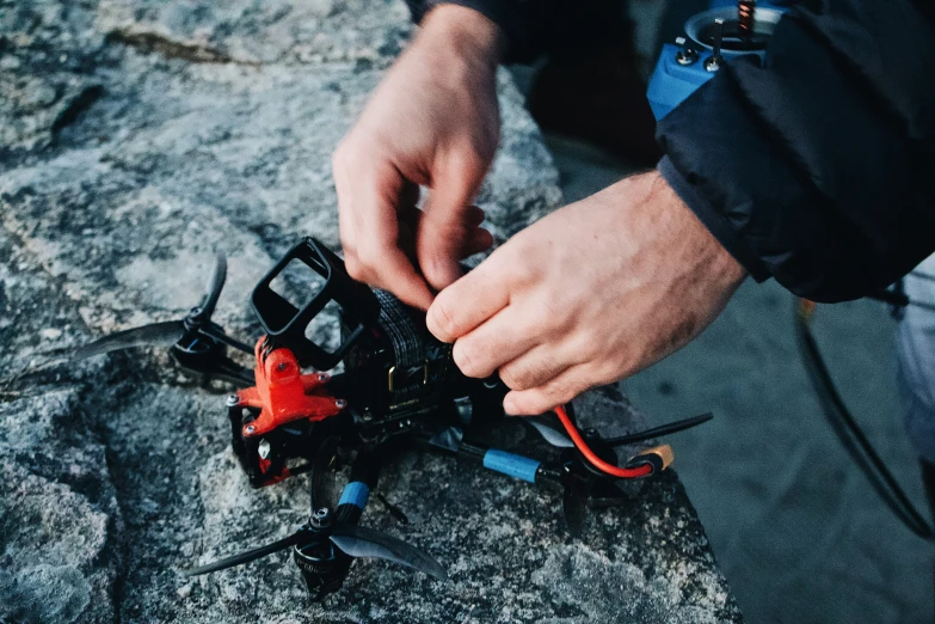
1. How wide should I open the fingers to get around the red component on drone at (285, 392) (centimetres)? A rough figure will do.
That'd be about 6 centimetres.
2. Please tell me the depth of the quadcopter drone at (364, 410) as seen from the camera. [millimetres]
Roughly 659 millimetres.
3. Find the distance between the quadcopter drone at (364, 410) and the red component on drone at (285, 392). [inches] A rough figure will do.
I get 2 inches.
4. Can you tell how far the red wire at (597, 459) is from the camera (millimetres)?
The camera is 644 millimetres from the red wire at (597, 459).
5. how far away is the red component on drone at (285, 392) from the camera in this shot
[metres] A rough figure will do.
About 0.63 metres.
